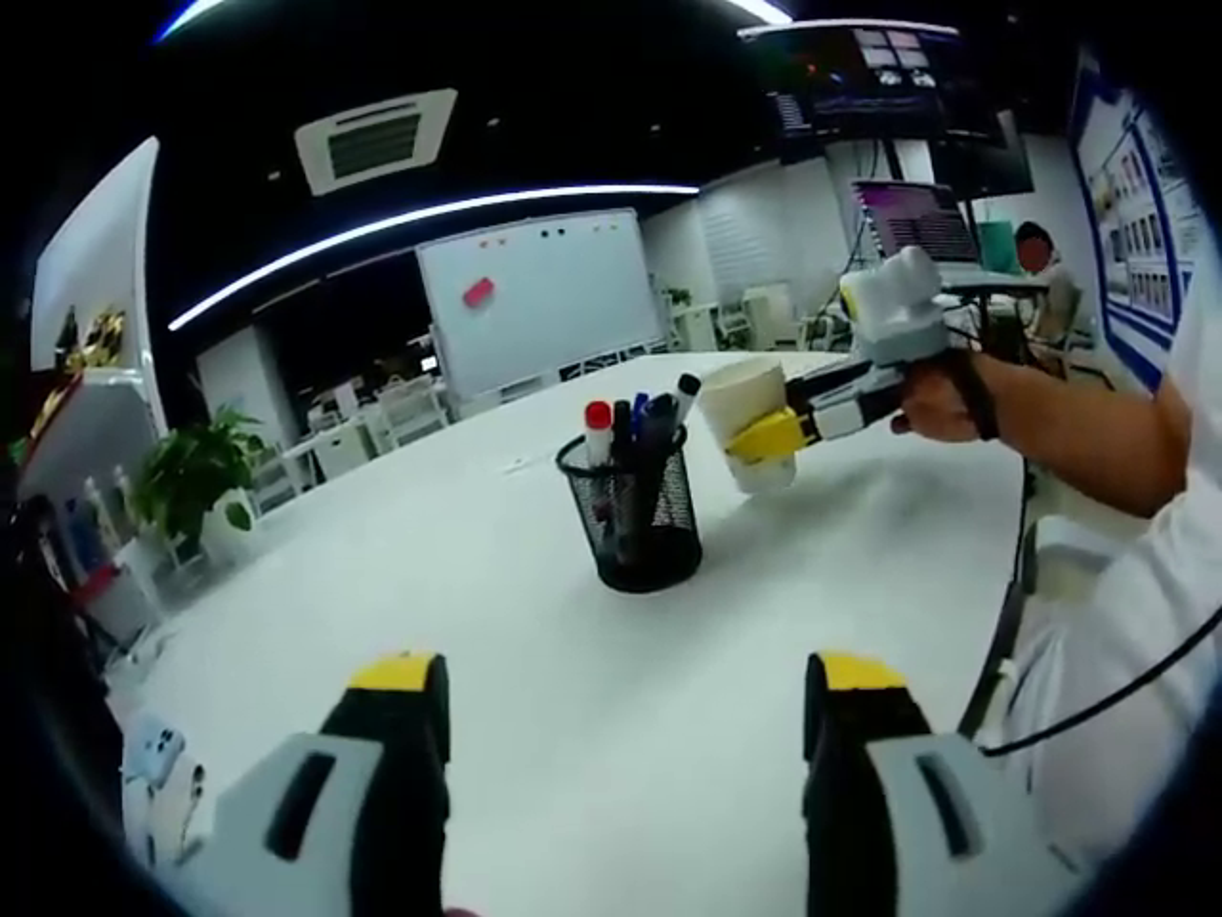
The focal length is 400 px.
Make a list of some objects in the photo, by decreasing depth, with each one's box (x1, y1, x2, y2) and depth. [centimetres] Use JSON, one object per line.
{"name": "white chair", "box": [716, 302, 754, 350], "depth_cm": 470.8}
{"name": "green potted plant", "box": [663, 287, 693, 308], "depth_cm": 454.3}
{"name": "white chair", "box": [307, 405, 342, 434], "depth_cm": 410.8}
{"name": "white chair", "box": [378, 376, 449, 447], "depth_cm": 299.4}
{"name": "white chair", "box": [313, 424, 370, 481], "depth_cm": 247.1}
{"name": "whiteboard", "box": [418, 210, 664, 399], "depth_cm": 131.9}
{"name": "black mesh pen holder", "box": [556, 428, 703, 594], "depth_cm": 25.0}
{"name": "black marker", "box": [674, 374, 703, 432], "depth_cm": 24.2}
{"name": "black marker", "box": [611, 399, 634, 464], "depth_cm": 22.5}

